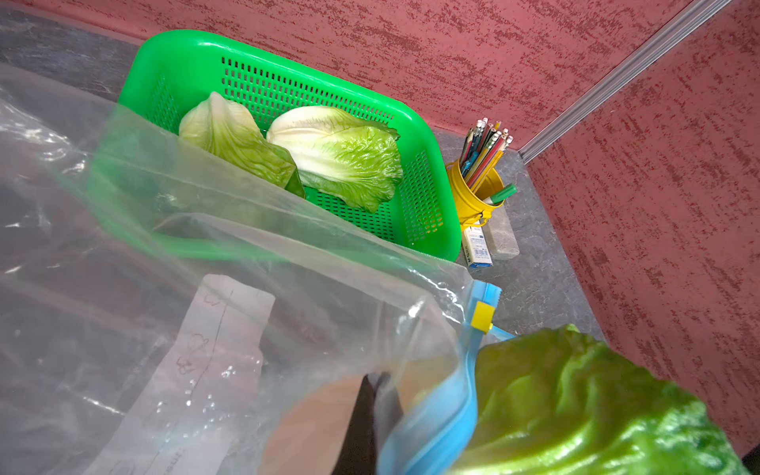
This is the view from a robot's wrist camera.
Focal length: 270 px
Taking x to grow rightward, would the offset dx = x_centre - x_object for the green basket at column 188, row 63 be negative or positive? Positive
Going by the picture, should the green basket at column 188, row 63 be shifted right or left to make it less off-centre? Right
